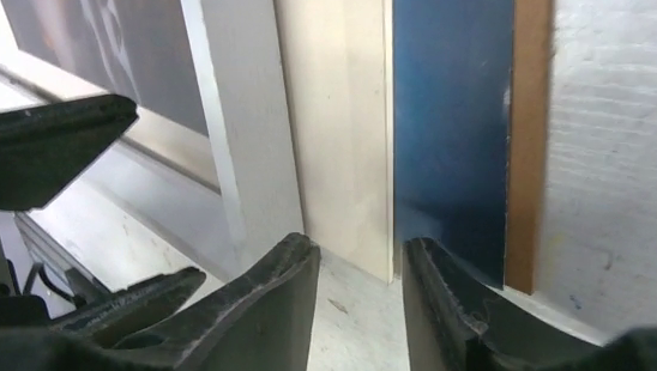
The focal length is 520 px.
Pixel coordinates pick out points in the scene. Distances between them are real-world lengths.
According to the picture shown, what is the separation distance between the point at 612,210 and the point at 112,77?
26.2 centimetres

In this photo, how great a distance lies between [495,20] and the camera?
0.379ft

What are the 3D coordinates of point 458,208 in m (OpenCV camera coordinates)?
(0.037, 0.007, 0.146)

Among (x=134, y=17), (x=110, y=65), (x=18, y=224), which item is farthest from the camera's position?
(x=18, y=224)

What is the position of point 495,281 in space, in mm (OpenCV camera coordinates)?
(48, 28, 147)

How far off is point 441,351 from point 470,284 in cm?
2.5

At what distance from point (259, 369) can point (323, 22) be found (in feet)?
0.365

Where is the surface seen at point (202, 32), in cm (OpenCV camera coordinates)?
(-3.7, -4.6, 15.8)

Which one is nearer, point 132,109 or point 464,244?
point 464,244

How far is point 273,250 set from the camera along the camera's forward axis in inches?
4.91

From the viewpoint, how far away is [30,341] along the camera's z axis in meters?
0.034

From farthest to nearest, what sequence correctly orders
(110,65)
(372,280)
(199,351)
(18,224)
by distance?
(18,224), (110,65), (372,280), (199,351)

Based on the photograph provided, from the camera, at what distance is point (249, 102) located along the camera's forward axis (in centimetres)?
17.3

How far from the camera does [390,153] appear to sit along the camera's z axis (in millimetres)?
158

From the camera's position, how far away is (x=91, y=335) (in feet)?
0.517

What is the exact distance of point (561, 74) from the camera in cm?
10.9

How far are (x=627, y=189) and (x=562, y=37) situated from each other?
0.036 metres

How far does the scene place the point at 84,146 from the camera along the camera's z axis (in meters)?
0.201

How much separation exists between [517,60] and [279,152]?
9.5cm

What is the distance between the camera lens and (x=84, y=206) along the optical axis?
45.6 centimetres

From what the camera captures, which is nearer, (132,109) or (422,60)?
(422,60)

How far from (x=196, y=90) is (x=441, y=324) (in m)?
0.176

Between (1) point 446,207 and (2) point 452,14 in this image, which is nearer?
(2) point 452,14
